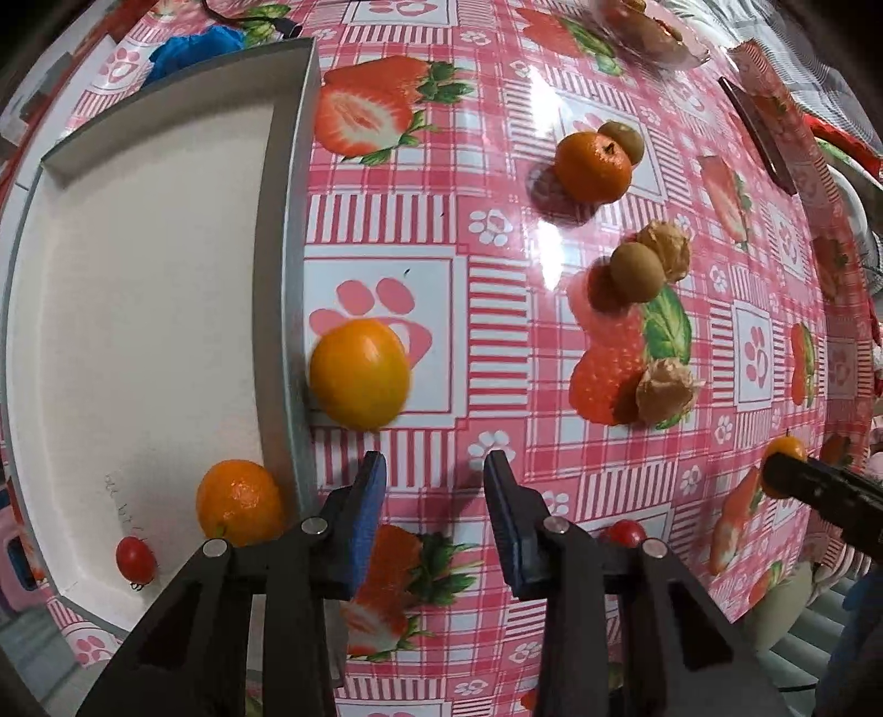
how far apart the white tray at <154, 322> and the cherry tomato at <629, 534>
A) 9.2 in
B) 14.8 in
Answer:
A)
